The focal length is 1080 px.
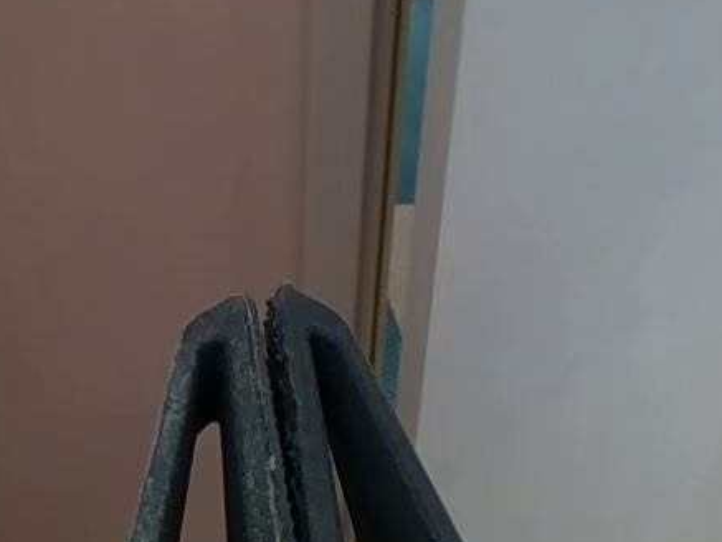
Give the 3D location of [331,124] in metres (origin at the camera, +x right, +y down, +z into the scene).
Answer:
(-0.020, -0.085, 0.653)

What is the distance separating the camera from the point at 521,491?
0.673 meters

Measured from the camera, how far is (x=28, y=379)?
0.705 meters

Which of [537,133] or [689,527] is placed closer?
[537,133]

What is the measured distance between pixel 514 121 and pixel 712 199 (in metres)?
0.120

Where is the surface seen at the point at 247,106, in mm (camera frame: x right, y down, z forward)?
(-69, -97, 647)

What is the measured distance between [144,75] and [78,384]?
0.222 meters

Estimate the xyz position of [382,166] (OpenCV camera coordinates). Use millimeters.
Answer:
(10, -59, 634)

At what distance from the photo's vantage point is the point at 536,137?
0.560m

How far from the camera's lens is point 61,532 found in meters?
0.777

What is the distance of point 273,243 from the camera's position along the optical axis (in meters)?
0.695

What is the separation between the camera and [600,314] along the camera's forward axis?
0.620 metres

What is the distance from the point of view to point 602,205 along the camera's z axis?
0.586m

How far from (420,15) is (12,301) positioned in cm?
31.0

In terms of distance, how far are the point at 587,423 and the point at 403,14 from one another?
261 mm

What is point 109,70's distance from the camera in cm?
61.8

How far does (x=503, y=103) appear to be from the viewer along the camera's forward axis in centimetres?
54.8

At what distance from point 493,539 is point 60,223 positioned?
0.339 m

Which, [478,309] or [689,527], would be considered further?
[689,527]

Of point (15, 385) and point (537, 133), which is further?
point (15, 385)

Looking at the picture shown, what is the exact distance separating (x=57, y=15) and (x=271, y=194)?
0.170 metres
